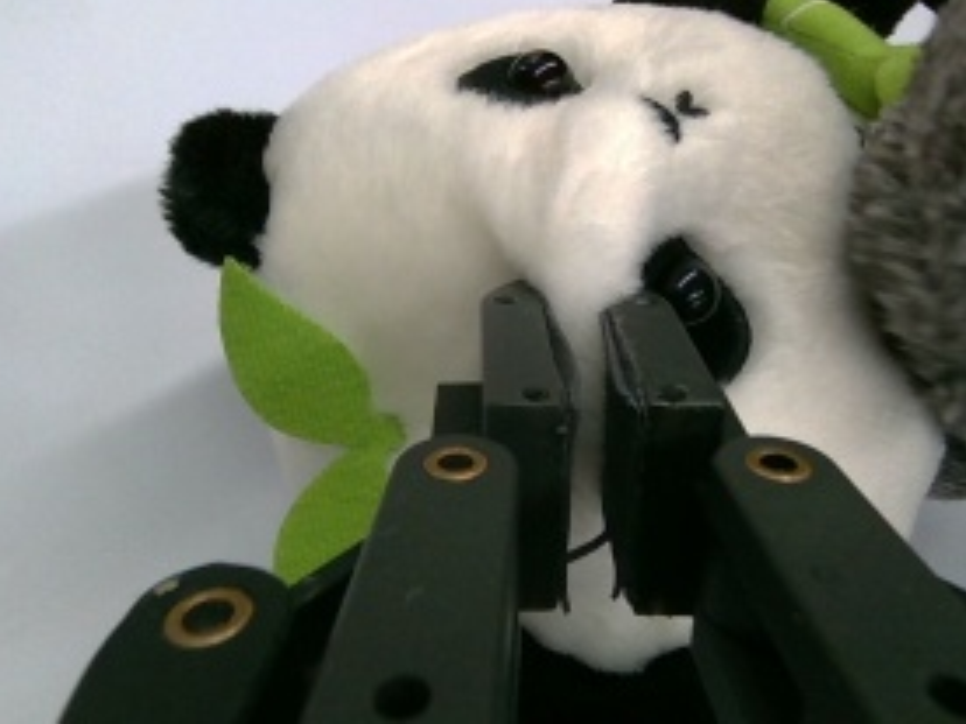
Which vertical rule-of-thirds line is the green felt leaf seen at 295,368 farther from: left or right? Right.
Turn the picture a quarter turn counterclockwise: would the green felt leaf seen at 295,368 be below or above the plush panda seen at 600,152? Below.
Suppose I flip the picture like a mirror. Where does the plush panda seen at 600,152 land relative to the black ear seen at 218,190: right or left? Left.
